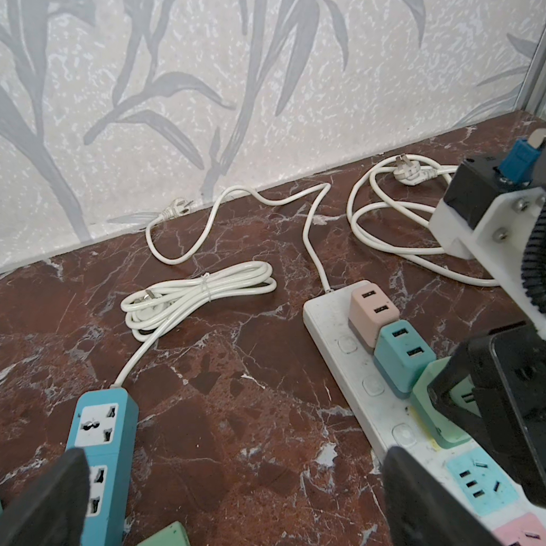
In this image, is the teal plug near (404,354) narrower than 8 cm?
[1] Yes [2] No
-> [1]
I'm wondering how far the teal plug near (404,354) is from the blue power strip near (105,422).
[1] 26 cm [2] 45 cm
-> [1]
